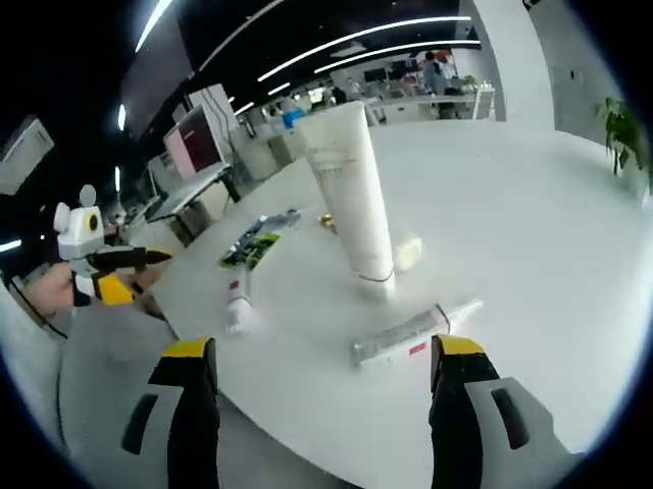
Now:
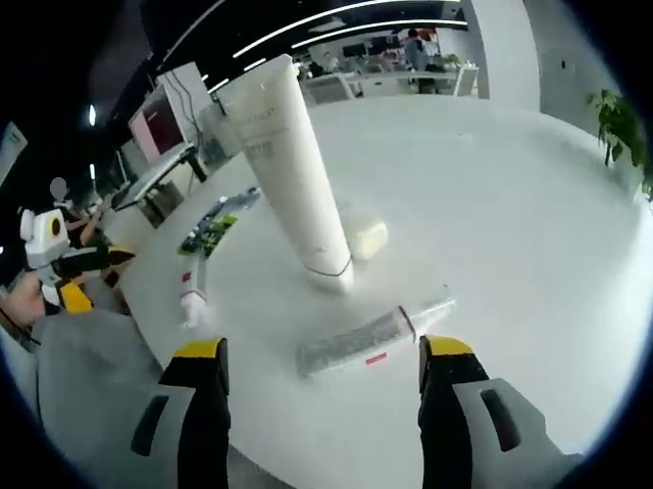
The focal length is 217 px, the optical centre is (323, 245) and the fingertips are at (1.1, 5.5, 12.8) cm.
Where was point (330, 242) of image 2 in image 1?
[381, 253]
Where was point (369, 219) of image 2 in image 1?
[404, 234]
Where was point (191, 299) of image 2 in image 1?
[238, 304]
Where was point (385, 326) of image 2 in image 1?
[424, 322]
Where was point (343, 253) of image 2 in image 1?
[389, 262]
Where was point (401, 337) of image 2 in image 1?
[440, 328]
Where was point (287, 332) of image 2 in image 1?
[333, 331]
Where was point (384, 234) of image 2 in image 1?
[418, 249]
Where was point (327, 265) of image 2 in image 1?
[375, 272]
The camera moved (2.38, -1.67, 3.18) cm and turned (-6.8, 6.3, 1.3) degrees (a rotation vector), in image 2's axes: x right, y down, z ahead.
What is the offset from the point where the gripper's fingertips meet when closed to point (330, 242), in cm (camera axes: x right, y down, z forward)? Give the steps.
Same point in image 1: (381, 253)
Lens distortion: small
Without the rotation = (381, 253) rotated by (6.8, -6.3, -1.3) degrees = (356, 226)
Disparity in x = 356 - 330 = 26 px
Pixels from centre = 356 - 323 = 33 px
Depth = (focal length * move right - pixels from centre * move ahead) / disparity = (217 * 2.38 - 33 * 3.18) / 26 = (516.46 - 104.94) / 26 = 411.52 / 26 = 15.8 cm
Right of the camera = (x - centre x) * depth / focal length = (330 - 323) * 15.8 / 217 = 0.5 cm
Down from the camera = (y - centre y) * depth / focal length = (242 - 245) * 15.8 / 217 = -0.2 cm
Offset = (right, down, depth) - fingertips = (0.5, -0.2, 15.8) - (1.1, 5.5, 12.8) = (-0.6, -5.7, 3.0) cm
Between the fingers? no
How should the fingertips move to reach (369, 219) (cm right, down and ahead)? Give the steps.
Same point in image 1: (404, 234)
Lens distortion: too large to triangulate
Depth by eye: about 19.9 cm
Right of the camera: about 4.4 cm
Down from the camera: about -2.5 cm
Offset = (right, down, depth) - fingertips = (4.4, -2.5, 19.9) - (1.1, 5.5, 12.8) = (3.3, -8.0, 7.1) cm
Between the fingers? no
